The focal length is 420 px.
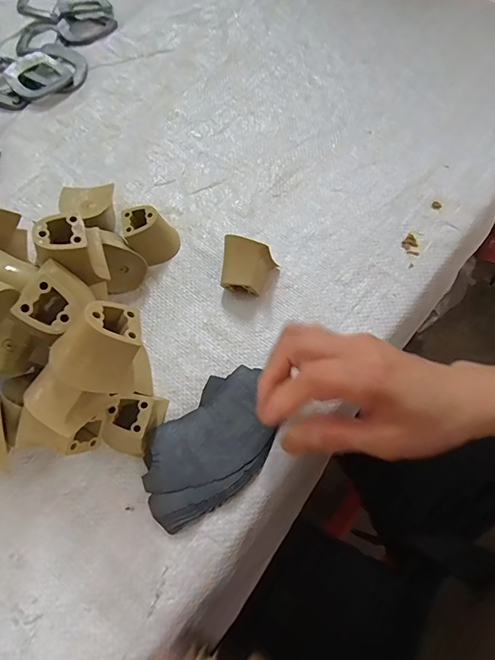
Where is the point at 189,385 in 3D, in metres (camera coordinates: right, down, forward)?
(-0.044, 0.043, 0.324)

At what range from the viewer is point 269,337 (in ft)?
1.106

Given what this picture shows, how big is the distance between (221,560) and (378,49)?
1.723 feet

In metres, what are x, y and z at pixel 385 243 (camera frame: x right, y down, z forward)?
(0.121, -0.076, 0.370)

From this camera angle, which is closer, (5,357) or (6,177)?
(5,357)

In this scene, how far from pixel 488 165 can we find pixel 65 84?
17.55 inches

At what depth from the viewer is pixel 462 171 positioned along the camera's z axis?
1.319 ft

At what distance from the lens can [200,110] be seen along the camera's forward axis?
0.441m

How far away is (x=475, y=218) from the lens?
383mm

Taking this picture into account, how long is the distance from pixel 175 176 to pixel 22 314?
23.1 centimetres

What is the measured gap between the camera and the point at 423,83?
0.443 meters

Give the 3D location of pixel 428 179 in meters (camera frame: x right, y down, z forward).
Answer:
(0.171, -0.142, 0.397)

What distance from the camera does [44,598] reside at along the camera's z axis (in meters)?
0.267

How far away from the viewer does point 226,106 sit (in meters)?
0.444

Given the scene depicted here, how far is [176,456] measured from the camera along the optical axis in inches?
11.35

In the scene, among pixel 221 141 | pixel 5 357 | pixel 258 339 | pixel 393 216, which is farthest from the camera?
pixel 221 141

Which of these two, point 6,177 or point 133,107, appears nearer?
point 6,177

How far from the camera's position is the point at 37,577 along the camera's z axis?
27.1 centimetres

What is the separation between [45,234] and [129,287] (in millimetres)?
100

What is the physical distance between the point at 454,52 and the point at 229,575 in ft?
1.781

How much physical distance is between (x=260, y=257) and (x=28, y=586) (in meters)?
0.272

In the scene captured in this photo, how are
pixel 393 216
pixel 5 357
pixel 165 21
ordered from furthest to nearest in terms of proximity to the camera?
pixel 165 21 → pixel 393 216 → pixel 5 357

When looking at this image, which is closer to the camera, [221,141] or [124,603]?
[124,603]
